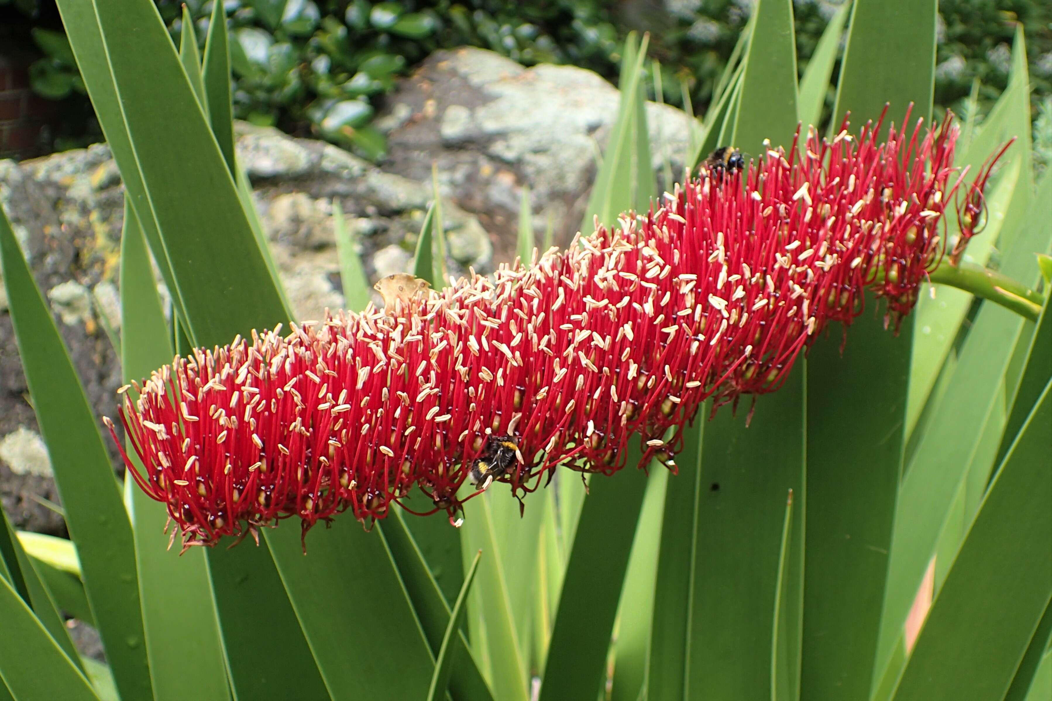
(1) which is deeper the green strap leaf @ (x=349, y=264) or the large grey rock @ (x=515, y=136)
Tell me briefly.
Solution: The large grey rock, by depth.
(2) Does the flower stem @ (x=991, y=287) measure less than 2 centimeters from side to side?
Solution: Yes.
(3) Which of these two is further from the camera: the long sword-shaped leaf @ (x=981, y=247), the flower stem @ (x=991, y=287)? Answer in a sentence.
Solution: I'd go with the long sword-shaped leaf.
